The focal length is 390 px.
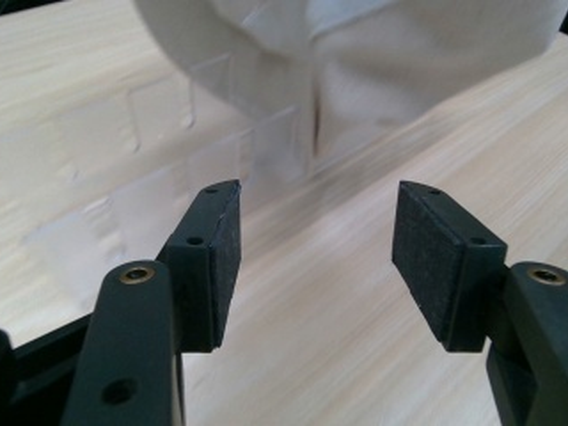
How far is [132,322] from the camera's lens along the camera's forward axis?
6.3cm

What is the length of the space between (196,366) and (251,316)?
1.44 inches

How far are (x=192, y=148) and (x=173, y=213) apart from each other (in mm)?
80

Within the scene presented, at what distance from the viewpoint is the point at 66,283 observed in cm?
18.5

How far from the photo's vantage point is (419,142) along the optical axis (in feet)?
0.966

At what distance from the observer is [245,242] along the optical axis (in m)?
0.235

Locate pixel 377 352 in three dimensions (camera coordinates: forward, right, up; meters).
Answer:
(0.197, 0.048, -0.072)

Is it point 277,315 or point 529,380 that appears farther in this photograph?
point 277,315

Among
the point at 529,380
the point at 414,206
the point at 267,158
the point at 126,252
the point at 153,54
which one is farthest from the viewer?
the point at 153,54

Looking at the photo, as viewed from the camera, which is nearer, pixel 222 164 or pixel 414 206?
pixel 414 206

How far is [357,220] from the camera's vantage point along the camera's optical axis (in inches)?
9.75

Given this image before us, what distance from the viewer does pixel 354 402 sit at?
0.183 meters

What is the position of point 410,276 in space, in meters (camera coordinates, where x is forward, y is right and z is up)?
(0.105, 0.035, -0.017)

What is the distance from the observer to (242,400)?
182 mm

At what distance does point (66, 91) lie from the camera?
0.316m

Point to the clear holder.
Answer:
[119,134]

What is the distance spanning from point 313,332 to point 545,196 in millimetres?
195

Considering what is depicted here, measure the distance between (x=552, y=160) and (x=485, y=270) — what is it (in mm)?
270
